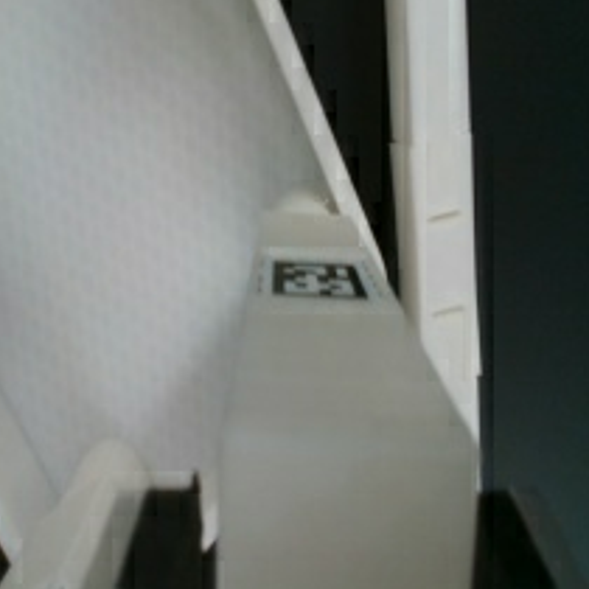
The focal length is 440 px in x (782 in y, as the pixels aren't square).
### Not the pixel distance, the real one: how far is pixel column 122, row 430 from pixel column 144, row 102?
3.2 in

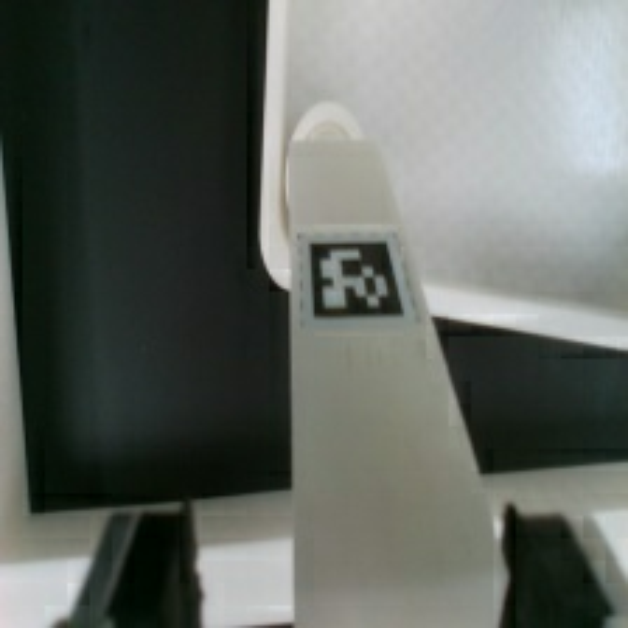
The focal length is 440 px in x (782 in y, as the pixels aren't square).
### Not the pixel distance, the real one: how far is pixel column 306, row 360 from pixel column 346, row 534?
1.0 in

